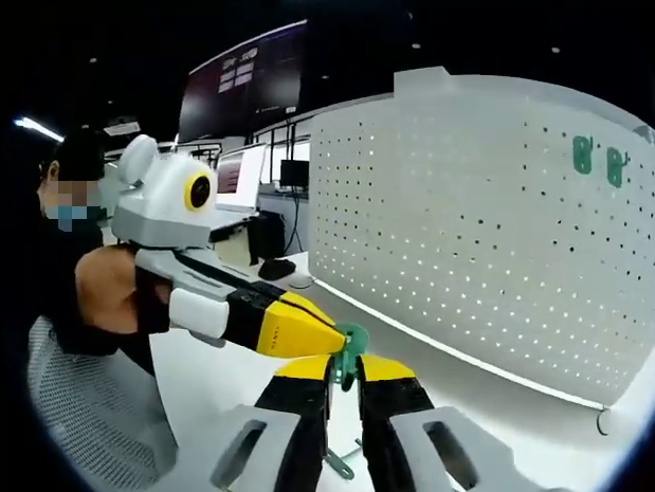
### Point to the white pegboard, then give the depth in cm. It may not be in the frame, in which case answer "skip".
x=466, y=223, 24.1 cm

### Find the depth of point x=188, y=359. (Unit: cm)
~25.3 cm

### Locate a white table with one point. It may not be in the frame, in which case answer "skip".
x=497, y=399

